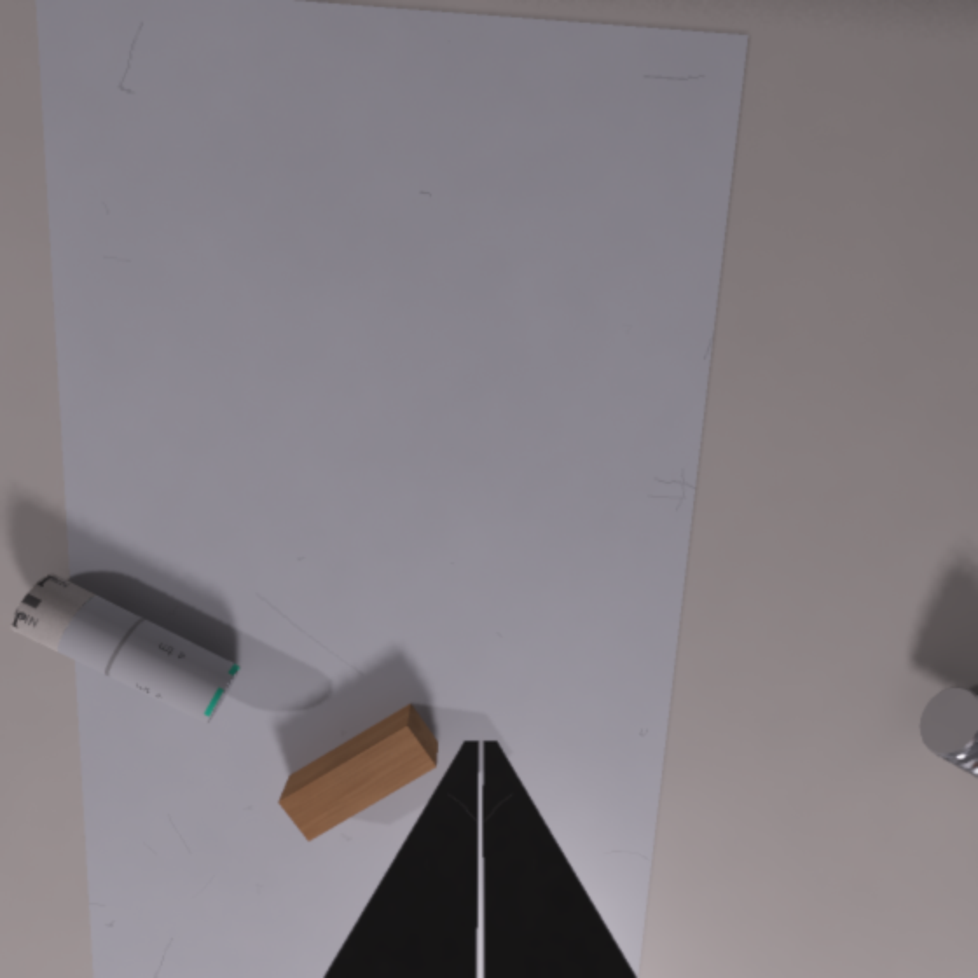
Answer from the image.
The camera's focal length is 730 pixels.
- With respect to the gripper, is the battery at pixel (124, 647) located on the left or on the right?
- Left
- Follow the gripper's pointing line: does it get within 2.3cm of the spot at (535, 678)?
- No
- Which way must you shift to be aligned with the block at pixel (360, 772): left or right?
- Left
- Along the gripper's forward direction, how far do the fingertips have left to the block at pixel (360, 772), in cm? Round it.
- 10cm
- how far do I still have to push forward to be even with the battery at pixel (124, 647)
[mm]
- 92mm
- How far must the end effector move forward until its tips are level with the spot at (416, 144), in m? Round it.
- 0.11m
